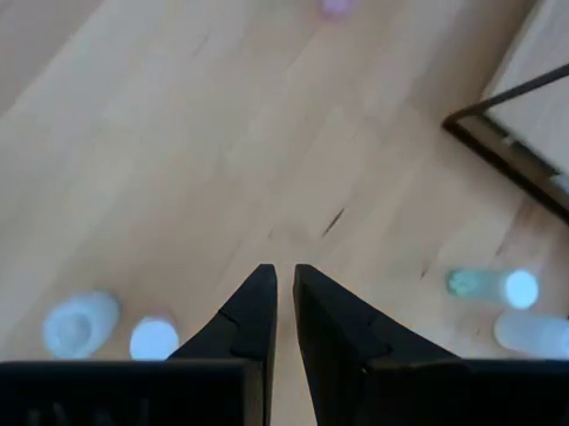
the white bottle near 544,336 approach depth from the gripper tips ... 14cm
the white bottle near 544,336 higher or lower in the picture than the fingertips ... lower
